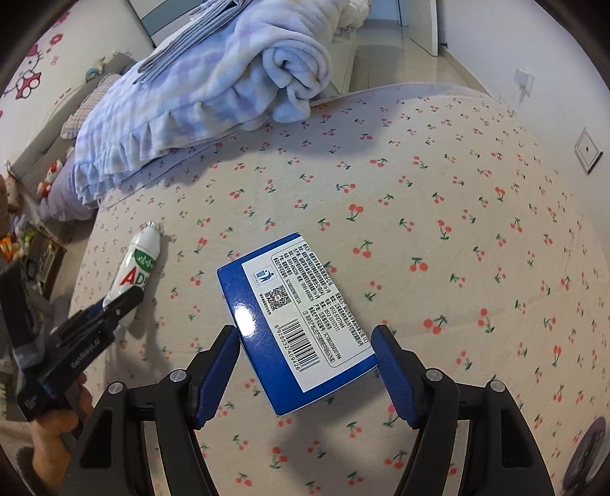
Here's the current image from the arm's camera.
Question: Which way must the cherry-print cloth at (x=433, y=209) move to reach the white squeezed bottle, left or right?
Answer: Left.

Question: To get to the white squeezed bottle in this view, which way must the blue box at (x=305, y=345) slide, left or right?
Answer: Left.

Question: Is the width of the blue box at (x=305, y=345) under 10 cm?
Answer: Yes.

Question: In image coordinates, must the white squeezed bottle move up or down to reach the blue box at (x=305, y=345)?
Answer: Down.

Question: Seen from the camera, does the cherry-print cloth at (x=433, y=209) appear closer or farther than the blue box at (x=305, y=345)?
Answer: Farther.

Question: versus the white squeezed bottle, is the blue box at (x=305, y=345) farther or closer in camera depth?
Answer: Closer.

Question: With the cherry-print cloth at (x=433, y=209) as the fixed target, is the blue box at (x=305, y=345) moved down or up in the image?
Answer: Up.

